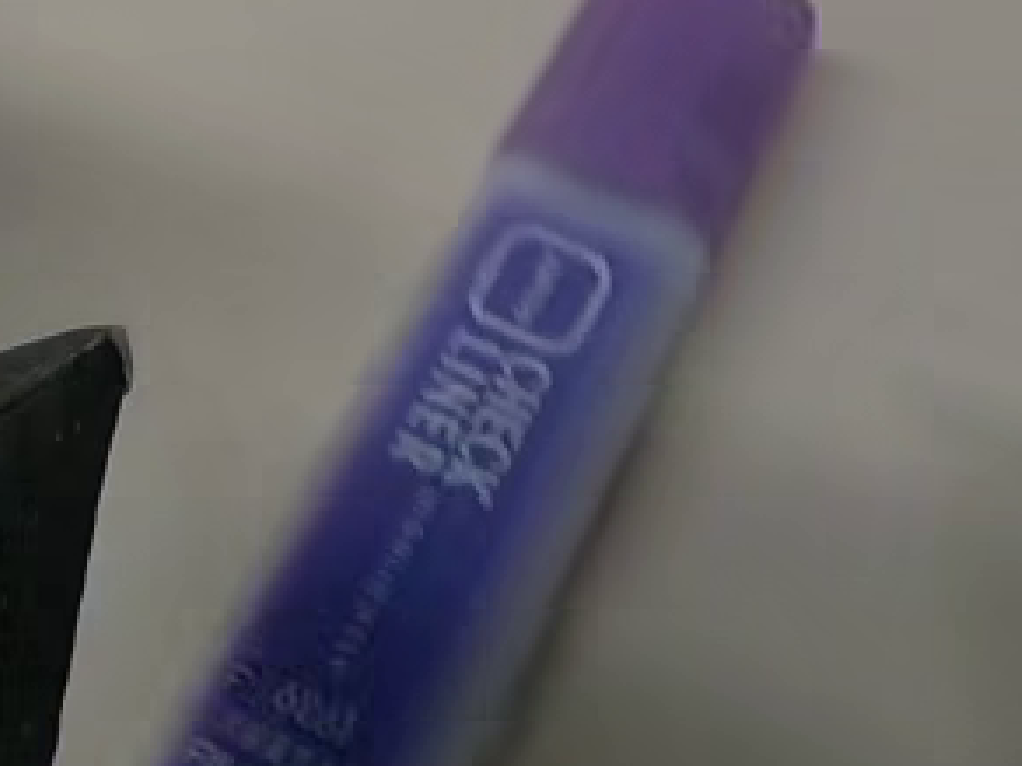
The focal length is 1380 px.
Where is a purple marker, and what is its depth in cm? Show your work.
Pixel: (481, 449)
Edges: (371, 405), (592, 525)
Apparent size = √((592 - 371)² + (525 - 405)²) = 251 px
Physical size ≈ 2.3 cm
Depth = focal length · physical size / apparent size = 1380 · 2.3 / 251 = 12.6 cm
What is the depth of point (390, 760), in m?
0.109
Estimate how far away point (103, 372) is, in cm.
9.7
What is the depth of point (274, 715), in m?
0.110
